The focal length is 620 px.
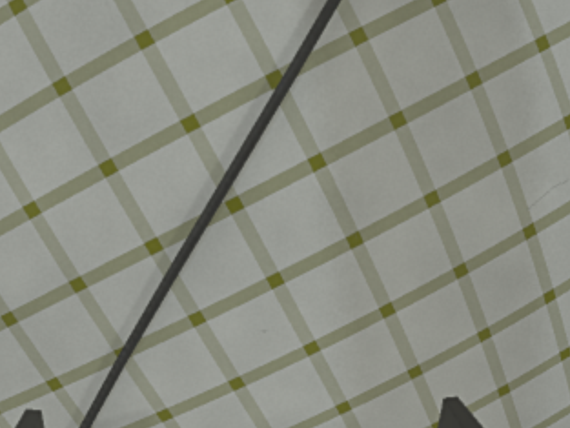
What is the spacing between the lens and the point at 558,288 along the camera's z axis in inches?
7.27

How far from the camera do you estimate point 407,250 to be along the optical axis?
17.4 centimetres

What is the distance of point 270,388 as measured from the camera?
18.1cm

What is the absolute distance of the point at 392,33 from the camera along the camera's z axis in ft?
0.513

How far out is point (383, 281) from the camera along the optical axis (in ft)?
0.576

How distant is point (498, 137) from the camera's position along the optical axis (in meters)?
0.168

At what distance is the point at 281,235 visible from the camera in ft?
0.551

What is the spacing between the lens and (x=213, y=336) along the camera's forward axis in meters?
0.174
